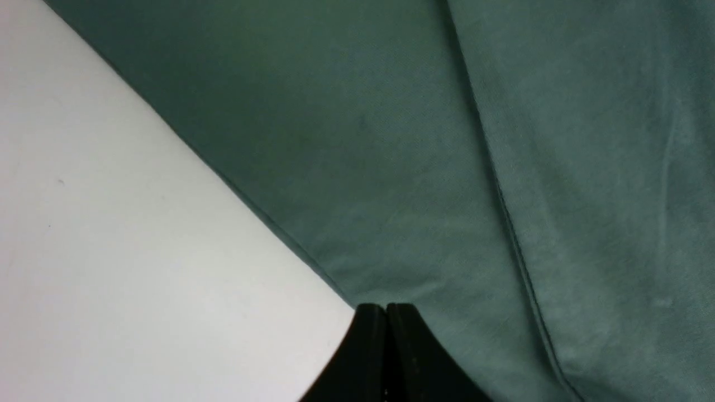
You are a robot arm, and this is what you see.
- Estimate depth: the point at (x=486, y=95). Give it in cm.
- 17 centimetres.
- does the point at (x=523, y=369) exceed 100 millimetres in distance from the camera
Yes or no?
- Yes.
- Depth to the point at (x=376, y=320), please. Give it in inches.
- 4 inches.
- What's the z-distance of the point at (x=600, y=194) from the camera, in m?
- 0.16 metres.
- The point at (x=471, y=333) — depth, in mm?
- 178 millimetres.
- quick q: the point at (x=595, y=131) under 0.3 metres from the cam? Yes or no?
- Yes.
